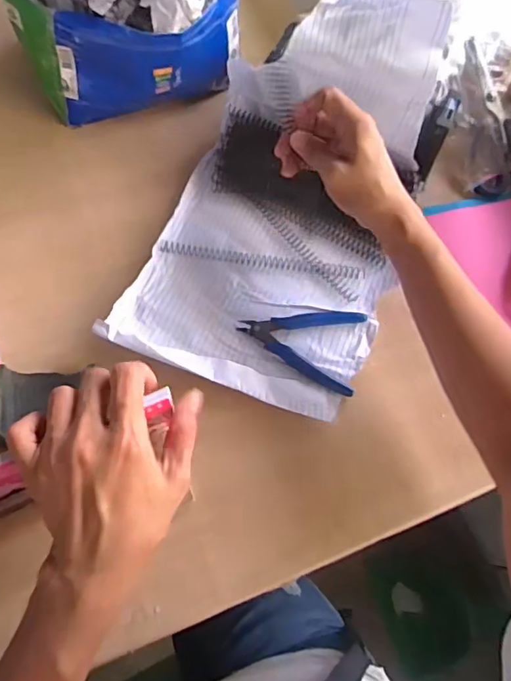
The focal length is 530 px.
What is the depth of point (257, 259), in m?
0.527
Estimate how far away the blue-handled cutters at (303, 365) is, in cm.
50.6
